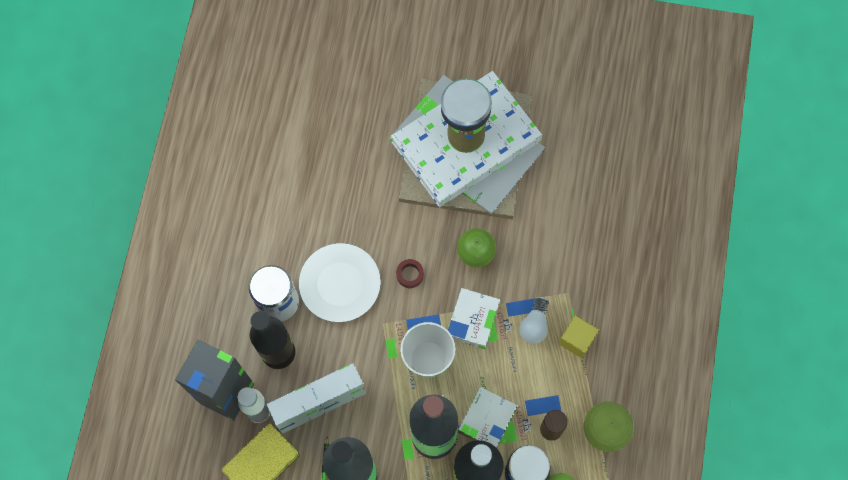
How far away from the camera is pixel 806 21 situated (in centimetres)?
307.9

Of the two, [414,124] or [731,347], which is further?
[731,347]

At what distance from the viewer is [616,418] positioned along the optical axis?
203.4 centimetres

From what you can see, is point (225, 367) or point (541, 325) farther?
point (541, 325)

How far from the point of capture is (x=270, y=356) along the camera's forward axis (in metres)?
2.046

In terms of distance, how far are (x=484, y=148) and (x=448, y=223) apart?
14.9 cm

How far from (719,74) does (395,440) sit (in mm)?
905

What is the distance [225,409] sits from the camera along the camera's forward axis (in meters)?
2.025

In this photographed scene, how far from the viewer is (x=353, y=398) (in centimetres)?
211.7

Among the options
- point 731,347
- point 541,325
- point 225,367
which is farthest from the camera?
point 731,347

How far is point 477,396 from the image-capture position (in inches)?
82.52

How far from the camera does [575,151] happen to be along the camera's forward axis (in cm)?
226.0

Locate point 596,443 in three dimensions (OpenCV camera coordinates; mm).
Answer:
(285, 336, 2043)

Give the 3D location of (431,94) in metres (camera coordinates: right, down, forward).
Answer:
(0.014, -0.266, 2.266)

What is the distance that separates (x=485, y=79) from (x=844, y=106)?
1.192m

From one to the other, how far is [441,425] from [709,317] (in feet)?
1.864

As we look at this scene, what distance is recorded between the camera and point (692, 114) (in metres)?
2.280
